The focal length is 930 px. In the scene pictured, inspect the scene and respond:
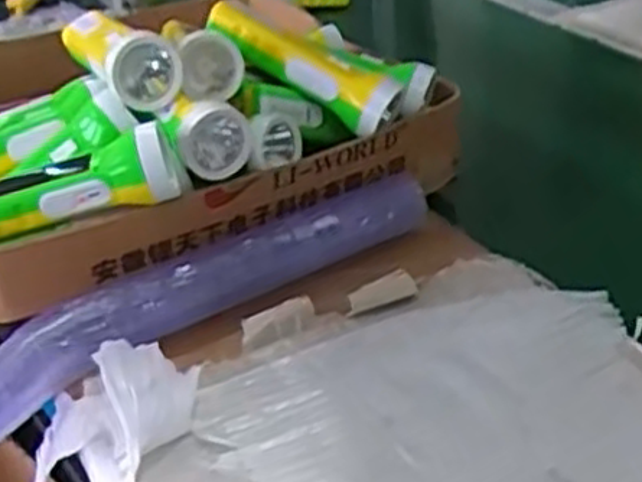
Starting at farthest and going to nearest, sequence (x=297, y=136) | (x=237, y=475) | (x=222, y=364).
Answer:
(x=297, y=136) → (x=222, y=364) → (x=237, y=475)

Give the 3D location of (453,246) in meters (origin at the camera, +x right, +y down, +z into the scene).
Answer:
(0.101, 0.005, 0.709)

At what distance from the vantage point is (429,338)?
61.9 centimetres

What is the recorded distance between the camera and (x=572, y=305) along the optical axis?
2.091ft

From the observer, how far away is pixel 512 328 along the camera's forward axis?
61.8cm

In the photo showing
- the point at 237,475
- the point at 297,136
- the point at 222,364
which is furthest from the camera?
the point at 297,136

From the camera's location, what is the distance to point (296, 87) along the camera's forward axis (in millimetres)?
719

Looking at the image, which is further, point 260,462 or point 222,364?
point 222,364

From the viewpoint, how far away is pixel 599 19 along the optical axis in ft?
3.69

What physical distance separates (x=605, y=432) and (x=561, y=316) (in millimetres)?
112

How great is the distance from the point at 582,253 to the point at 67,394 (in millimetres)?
681

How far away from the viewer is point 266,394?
0.58 meters

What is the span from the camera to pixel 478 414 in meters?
0.56

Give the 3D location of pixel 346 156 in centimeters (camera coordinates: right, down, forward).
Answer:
(1.9, -6.2, 70.1)

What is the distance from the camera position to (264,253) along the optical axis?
661 millimetres

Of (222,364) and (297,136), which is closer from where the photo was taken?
(222,364)

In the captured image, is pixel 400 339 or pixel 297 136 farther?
pixel 297 136

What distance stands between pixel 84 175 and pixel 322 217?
0.18 m

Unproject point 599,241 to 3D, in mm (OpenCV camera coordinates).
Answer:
(319, 2, 1069)

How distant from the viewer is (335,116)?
732 millimetres

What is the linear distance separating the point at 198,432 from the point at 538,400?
0.681 feet

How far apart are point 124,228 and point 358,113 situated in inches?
8.45

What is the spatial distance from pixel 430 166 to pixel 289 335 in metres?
0.21
